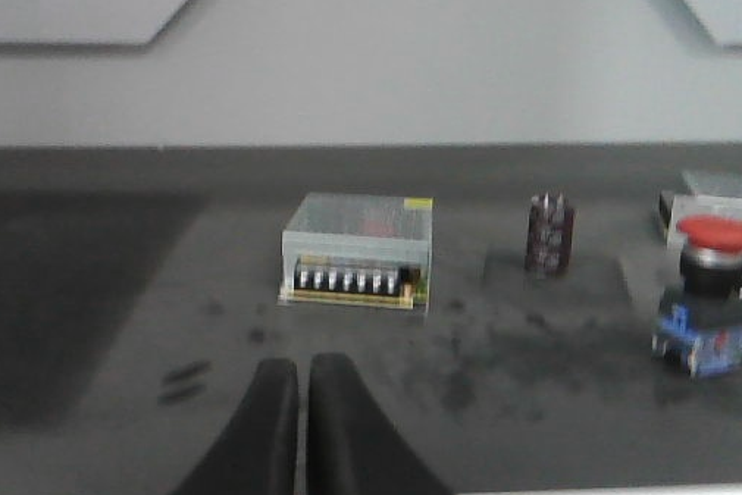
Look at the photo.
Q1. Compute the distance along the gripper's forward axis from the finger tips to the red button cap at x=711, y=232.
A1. Along the tool axis, the red button cap at x=711, y=232 sits beyond the tool tip by 24.4 cm.

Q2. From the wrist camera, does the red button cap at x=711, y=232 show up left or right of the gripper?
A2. From the hand's current position, the red button cap at x=711, y=232 is to the right.

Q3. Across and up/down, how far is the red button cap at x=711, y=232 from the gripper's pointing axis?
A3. To center the red button cap at x=711, y=232 on the tool axis, the gripper moves 21.3 cm to the right and 7.1 cm down.

